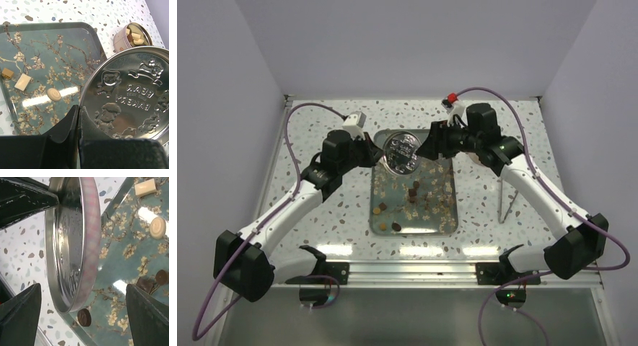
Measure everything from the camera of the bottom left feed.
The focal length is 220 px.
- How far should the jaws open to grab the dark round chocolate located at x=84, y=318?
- about 27mm
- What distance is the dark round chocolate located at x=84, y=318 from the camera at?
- about 425mm
